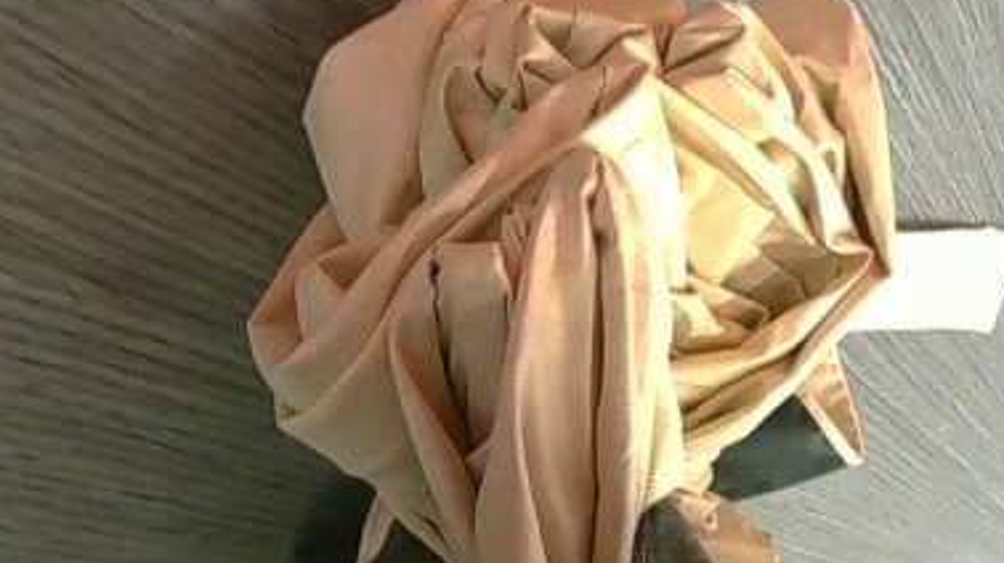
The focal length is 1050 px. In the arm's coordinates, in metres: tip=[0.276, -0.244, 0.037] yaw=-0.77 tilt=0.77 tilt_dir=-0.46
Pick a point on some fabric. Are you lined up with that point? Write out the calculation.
Fabric: pixel (604, 237)
Going straight down, the gripper lands at: (422, 399)
Offset right in the image ≈ -0.007 m, after correcting for the viewing angle (in raw pixels, the point is right of the landing spot)
Offset up in the image ≈ 0.053 m
Image right, in the arm's axes = (cos(yaw), sin(yaw)) = (cos(-0.77), sin(-0.77)) = (0.718, -0.696)
Image up, in the arm's axes = (-sin(yaw), cos(yaw)) = (0.696, 0.718)
Move = offset right · image right + offset up · image up = -0.007 · (0.718, -0.696) + 0.053 · (0.696, 0.718) = (0.032, 0.043) m
Target = tip + move = (0.276, -0.244) + (0.032, 0.043) = (0.308, -0.201) m
Length of the move = √(0.032² + 0.043²) = 0.054 m
Lined up (within 0.02 m)? 0.054 ≥ 0.02, so no
